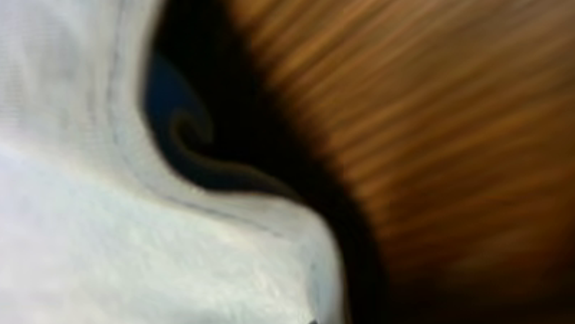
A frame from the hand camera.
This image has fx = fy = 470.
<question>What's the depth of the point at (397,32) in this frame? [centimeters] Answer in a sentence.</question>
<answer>Measured from the camera, the point at (397,32) is 5.9 centimeters away.</answer>
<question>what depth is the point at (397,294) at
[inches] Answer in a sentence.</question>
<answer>Relative to the camera, the point at (397,294) sits at a depth of 3.3 inches.</answer>
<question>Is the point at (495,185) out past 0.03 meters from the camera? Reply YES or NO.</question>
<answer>YES</answer>
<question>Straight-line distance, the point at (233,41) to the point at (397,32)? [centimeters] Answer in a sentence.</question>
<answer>A string stretched from the point at (233,41) to the point at (397,32) would measure 2.8 centimeters.</answer>
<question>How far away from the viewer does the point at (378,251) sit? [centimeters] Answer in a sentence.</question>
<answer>The distance between the lens and the point at (378,251) is 8.1 centimeters.</answer>
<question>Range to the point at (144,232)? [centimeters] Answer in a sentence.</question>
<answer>The point at (144,232) has a depth from the camera of 12.1 centimeters.</answer>
